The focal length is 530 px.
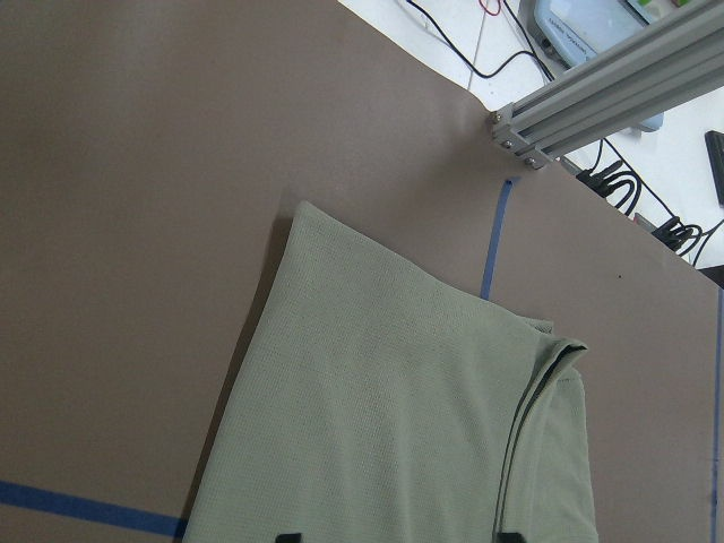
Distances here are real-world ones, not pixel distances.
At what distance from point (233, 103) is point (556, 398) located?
1.230 feet

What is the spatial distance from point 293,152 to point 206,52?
0.088 m

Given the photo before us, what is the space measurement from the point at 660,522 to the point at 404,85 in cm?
50.3

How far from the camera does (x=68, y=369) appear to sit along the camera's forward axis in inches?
11.08

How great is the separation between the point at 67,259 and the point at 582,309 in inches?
17.92

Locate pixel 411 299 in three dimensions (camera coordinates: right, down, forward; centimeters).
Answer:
(3.8, 1.9, 41.5)

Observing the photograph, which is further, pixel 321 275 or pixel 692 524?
pixel 692 524

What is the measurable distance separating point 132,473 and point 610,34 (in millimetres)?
886

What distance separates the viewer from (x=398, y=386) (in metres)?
0.393

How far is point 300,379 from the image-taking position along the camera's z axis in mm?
352

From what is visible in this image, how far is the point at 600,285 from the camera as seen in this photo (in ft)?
1.815

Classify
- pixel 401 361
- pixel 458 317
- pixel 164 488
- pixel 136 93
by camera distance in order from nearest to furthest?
pixel 164 488, pixel 136 93, pixel 401 361, pixel 458 317

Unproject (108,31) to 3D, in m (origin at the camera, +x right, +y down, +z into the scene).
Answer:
(-0.159, -0.152, 0.326)

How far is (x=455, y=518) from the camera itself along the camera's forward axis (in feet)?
1.308

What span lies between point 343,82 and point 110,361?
0.881 ft

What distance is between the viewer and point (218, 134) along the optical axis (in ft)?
1.160

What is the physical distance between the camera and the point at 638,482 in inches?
20.73

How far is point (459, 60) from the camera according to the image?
0.660 m

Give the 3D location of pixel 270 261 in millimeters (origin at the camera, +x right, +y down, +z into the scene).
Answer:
(-62, -9, 357)

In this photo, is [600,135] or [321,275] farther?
[600,135]

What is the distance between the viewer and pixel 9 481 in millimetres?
259

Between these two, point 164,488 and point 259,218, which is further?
point 259,218

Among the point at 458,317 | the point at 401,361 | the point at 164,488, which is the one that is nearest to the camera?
the point at 164,488
